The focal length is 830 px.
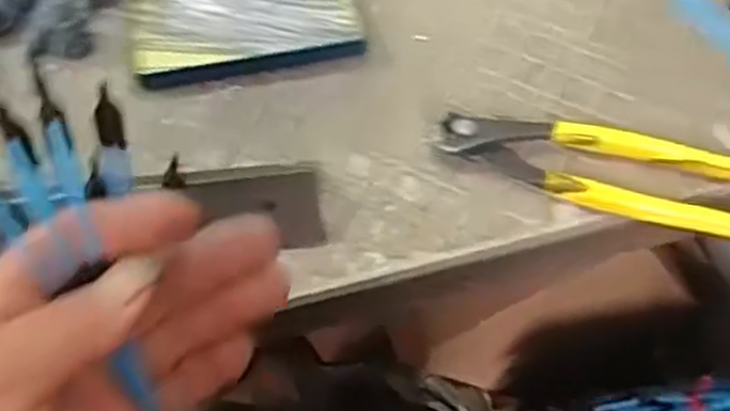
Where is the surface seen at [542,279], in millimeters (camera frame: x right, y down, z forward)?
(163, 68, 758)

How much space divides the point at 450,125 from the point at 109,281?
22.2cm

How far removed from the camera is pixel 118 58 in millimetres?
447

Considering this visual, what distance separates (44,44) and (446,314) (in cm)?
45.8

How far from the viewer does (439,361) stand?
830 millimetres

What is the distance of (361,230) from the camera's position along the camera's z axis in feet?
1.32

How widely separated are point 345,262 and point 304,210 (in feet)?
0.10

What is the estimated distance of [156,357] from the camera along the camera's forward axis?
0.27 m

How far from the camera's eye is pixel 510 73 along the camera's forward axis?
46.3 centimetres

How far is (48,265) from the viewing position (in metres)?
0.25

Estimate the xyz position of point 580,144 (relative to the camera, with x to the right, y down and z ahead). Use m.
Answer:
(0.110, -0.031, 0.422)

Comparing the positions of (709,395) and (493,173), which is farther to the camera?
(709,395)

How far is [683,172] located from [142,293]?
291 millimetres

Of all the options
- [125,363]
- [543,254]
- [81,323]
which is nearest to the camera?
[81,323]

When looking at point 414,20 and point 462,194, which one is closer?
point 462,194

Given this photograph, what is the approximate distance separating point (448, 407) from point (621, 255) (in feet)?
0.96

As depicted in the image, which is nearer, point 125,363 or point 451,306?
point 125,363

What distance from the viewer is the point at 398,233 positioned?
401 millimetres

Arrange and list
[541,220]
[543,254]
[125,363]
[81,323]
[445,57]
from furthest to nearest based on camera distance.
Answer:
[543,254] → [445,57] → [541,220] → [125,363] → [81,323]

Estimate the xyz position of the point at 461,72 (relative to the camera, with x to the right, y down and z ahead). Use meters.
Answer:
(0.053, -0.073, 0.458)

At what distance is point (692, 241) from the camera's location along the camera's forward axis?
0.94 m

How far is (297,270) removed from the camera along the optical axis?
0.39 metres

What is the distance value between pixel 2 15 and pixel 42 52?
3.0cm
